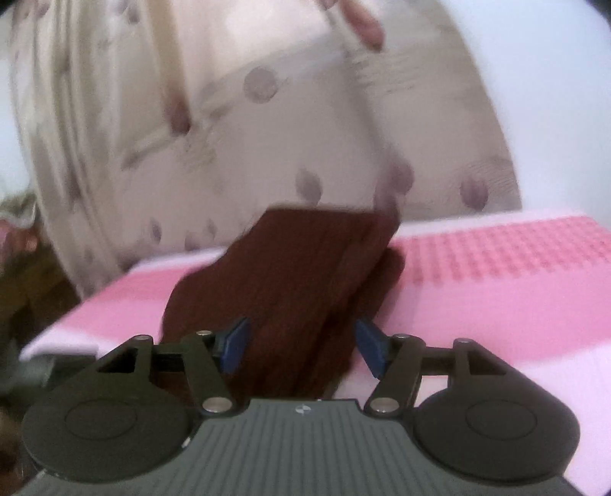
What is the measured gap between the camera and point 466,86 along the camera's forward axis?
35.6 cm

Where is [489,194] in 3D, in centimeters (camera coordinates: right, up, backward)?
(35.3, 11.0, -43.4)

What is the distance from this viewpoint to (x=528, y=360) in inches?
6.49

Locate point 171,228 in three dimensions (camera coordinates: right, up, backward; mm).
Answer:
(-368, 74, -757)

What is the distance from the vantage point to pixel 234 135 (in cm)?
56.6

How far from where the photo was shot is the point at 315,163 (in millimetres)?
540

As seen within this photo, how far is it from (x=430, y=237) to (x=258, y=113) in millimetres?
408

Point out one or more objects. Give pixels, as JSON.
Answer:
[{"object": "garment", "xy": [290, 282]}]

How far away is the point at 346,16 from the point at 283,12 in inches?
5.88

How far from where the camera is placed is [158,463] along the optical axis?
0.121 ft

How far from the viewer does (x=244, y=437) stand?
46 mm

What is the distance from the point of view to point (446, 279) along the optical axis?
31.5 cm

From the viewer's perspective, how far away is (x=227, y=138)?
0.57 m

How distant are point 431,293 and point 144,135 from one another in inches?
30.00

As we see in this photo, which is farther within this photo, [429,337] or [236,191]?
[236,191]

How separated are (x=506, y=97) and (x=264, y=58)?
18.21 inches

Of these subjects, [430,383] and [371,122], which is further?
[371,122]
